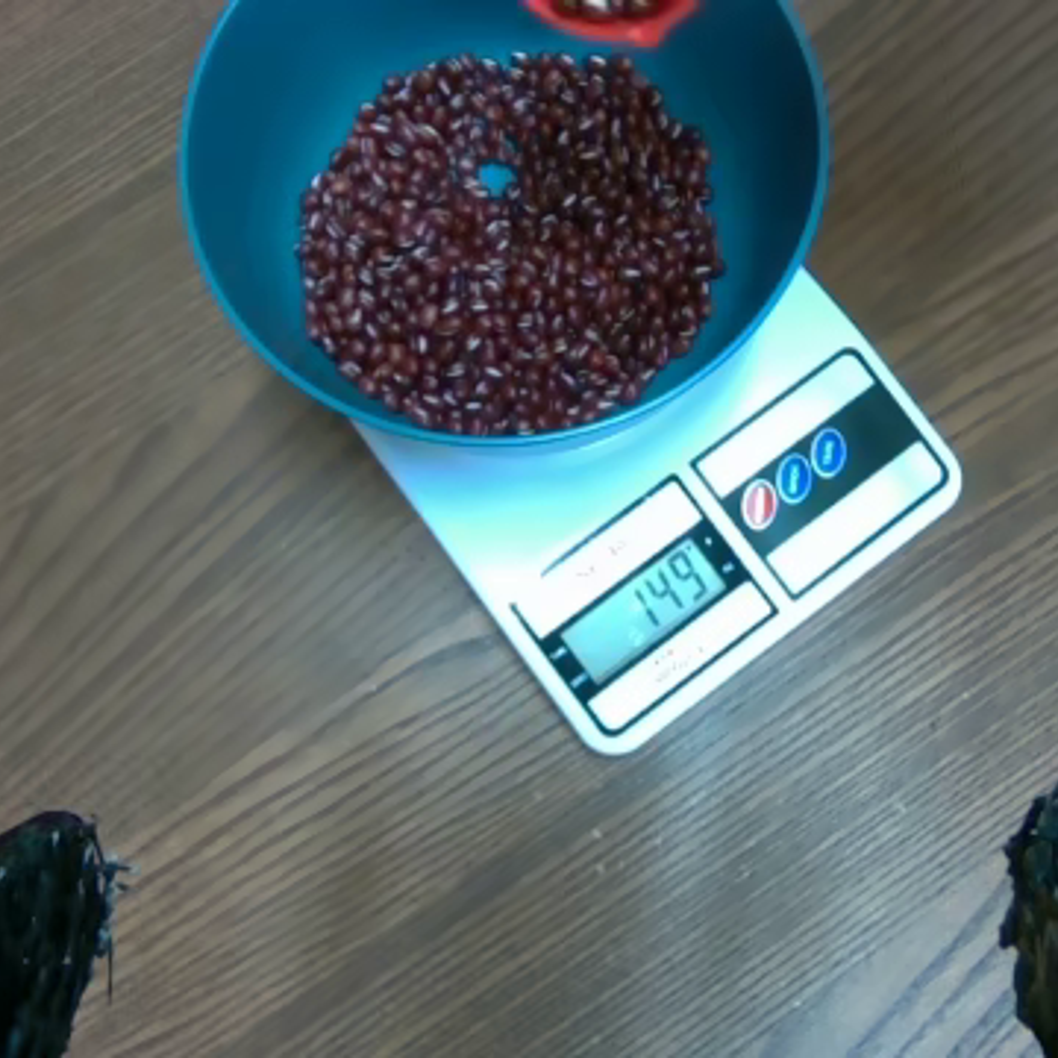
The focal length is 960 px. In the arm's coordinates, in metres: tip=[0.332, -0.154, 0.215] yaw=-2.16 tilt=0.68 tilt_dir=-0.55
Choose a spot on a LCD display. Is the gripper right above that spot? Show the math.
LCD display: at (659, 603)
Going straight down, the gripper lands at: (585, 788)
Gap right in the image ≈ 0.024 m
Gap up in the image ≈ 0.058 m
Image right, in the arm's axes = (cos(yaw), sin(yaw)) = (cos(-2.16), sin(-2.16)) = (-0.556, -0.831)
Image up, in the arm's axes = (-sin(yaw), cos(yaw)) = (0.831, -0.556)
Move = gap right × image right + gap up × image up = 0.024 × (-0.556, -0.831) + 0.058 × (0.831, -0.556) = (0.035, -0.052) m
Goal = tip + move = (0.332, -0.154) + (0.035, -0.052) = (0.367, -0.206) m
Length of the move = √(0.035² + (-0.052)²) = 0.063 m
Lined up (within 0.02 m)? 0.063 ≥ 0.02, so no
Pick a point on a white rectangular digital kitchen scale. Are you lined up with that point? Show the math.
White rectangular digital kitchen scale: at (874, 518)
Going straight down, the gripper lands at: (585, 788)
Gap right in the image ≈ 0.094 m
Gap up in the image ≈ 0.087 m
Image right, in the arm's axes = (cos(yaw), sin(yaw)) = (cos(-2.16), sin(-2.16)) = (-0.556, -0.831)
Image up, in the arm's axes = (-sin(yaw), cos(yaw)) = (0.831, -0.556)
Move = gap right × image right + gap up × image up = 0.094 × (-0.556, -0.831) + 0.087 × (0.831, -0.556) = (0.020, -0.126) m
Goal = tip + move = (0.332, -0.154) + (0.020, -0.126) = (0.352, -0.280) m
Length of the move = √(0.020² + (-0.126)²) = 0.128 m
Lined up (within 0.02 m)? 0.128 ≥ 0.02, so no
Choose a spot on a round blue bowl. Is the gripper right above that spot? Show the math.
Round blue bowl: at (227, 177)
Going straight down, the gripper lands at: (585, 788)
Gap right in the image ≈ -0.097 m
Gap up in the image ≈ 0.164 m
Image right, in the arm's axes = (cos(yaw), sin(yaw)) = (cos(-2.16), sin(-2.16)) = (-0.556, -0.831)
Image up, in the arm's axes = (-sin(yaw), cos(yaw)) = (0.831, -0.556)
Move = gap right × image right + gap up × image up = -0.097 × (-0.556, -0.831) + 0.164 × (0.831, -0.556) = (0.190, -0.011) m
Goal = tip + move = (0.332, -0.154) + (0.190, -0.011) = (0.522, -0.165) m
Length of the move = √(0.190² + (-0.011)²) = 0.190 m
Lined up (within 0.02 m)? 0.190 ≥ 0.02, so no
